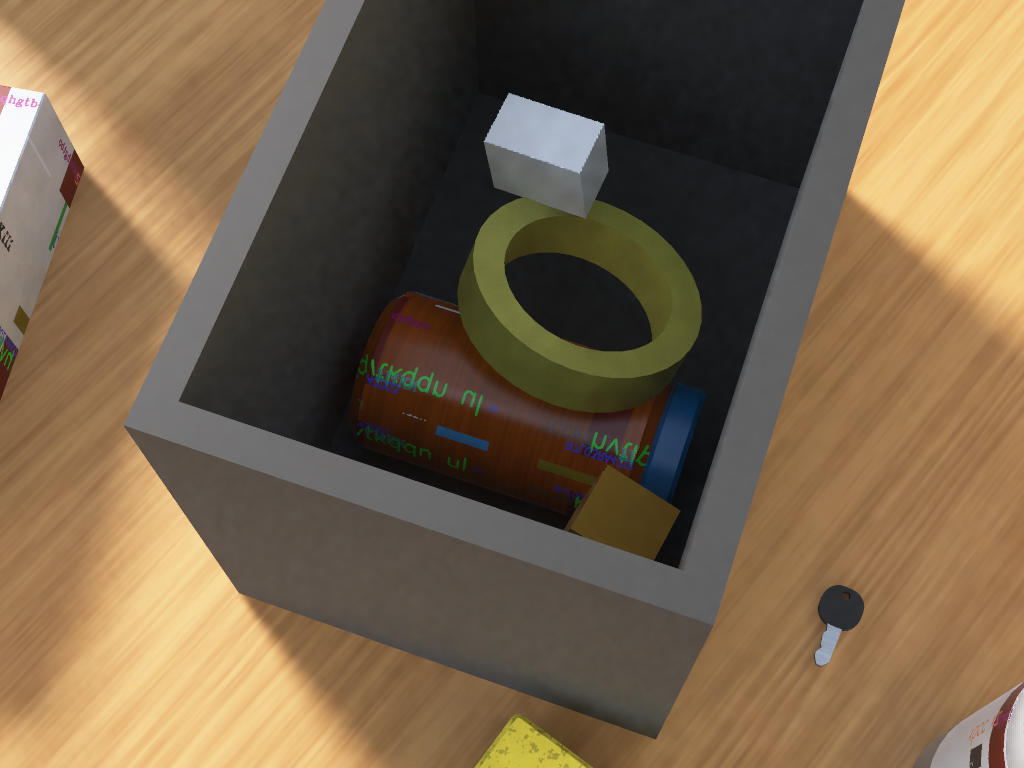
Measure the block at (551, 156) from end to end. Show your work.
Physical span ≈ 5.6 cm
Endpoints: (487, 134), (605, 175)
Apparent span = √((605 - 487)² + (175 - 134)²) = 125 px
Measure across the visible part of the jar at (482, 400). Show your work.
Physical span ≈ 14.6 cm
Endpoints: (361, 360), (682, 467)
Apparent span = √((682 - 361)² + (467 - 360)²) = 338 px
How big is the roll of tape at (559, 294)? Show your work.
Physical span ≈ 10.0 cm
Endpoints: (471, 250), (684, 356)
Apparent span = √((684 - 471)² + (356 - 250)²) = 238 px
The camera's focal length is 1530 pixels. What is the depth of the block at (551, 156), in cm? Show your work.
Depth = focal length × physical span / apparent span = 1530 × 5.6 / 125 = 68.5 cm
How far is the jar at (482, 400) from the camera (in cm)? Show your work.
Depth = focal length × physical span / apparent span = 1530 × 14.6 / 338 = 66.1 cm
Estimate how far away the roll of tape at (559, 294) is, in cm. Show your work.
Depth = focal length × physical span / apparent span = 1530 × 10.0 / 238 = 64.3 cm
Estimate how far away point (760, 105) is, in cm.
72.2
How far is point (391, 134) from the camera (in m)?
0.656
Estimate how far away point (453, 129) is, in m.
0.768
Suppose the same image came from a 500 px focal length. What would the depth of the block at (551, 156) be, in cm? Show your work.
Depth = focal length × physical span / apparent span = 500 × 5.6 / 125 = 22.4 cm
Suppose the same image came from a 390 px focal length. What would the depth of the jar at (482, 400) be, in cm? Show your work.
Depth = focal length × physical span / apparent span = 390 × 14.6 / 338 = 16.8 cm
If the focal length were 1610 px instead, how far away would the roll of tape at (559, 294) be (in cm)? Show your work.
Depth = focal length × physical span / apparent span = 1610 × 10.0 / 238 = 67.6 cm
